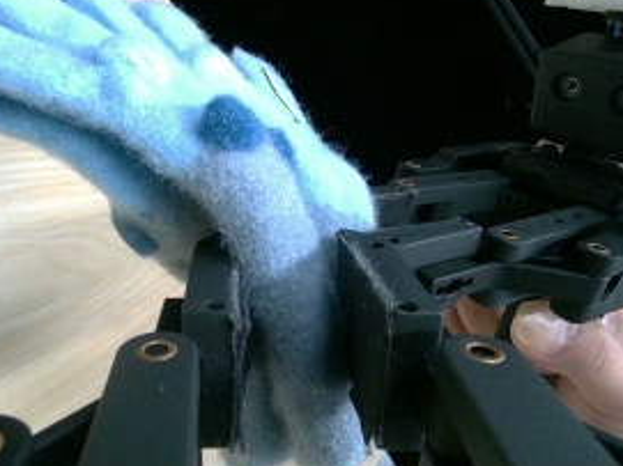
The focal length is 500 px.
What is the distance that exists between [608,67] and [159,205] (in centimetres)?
16.2

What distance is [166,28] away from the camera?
115mm

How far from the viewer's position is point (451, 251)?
0.453 ft

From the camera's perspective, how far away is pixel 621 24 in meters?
0.19

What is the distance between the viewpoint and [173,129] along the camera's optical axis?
87mm

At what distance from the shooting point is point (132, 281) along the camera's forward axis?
272 mm

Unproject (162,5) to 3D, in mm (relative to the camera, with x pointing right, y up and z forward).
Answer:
(-38, 57, 122)

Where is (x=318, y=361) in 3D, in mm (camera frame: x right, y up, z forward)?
(1, -24, 92)

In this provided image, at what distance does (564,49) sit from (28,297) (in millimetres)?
237

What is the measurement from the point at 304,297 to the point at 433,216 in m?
0.10

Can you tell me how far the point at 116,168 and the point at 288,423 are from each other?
5.8 centimetres

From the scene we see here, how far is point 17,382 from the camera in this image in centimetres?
18.8

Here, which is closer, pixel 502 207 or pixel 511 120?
pixel 502 207

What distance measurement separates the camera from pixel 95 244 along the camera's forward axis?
0.26m

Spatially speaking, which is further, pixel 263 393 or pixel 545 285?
pixel 545 285

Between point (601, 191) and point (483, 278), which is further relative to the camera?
point (601, 191)

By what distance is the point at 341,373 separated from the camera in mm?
94
